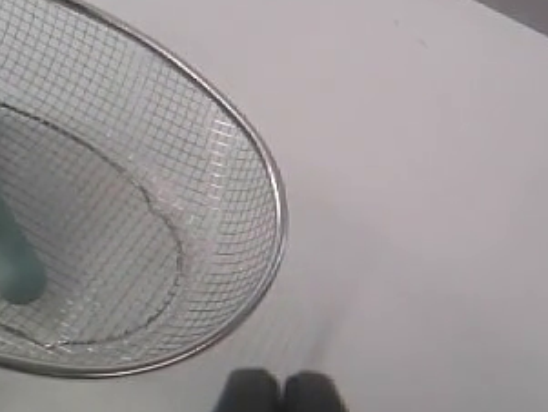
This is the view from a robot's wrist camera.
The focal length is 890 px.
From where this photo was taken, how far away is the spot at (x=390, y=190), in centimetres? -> 56.5 cm.
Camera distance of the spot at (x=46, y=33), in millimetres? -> 524 mm.
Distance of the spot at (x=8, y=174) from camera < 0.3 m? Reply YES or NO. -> NO.
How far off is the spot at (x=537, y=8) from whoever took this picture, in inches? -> 47.3 in.
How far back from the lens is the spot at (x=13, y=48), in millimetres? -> 529 mm.
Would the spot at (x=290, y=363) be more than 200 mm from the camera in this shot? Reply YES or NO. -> YES.
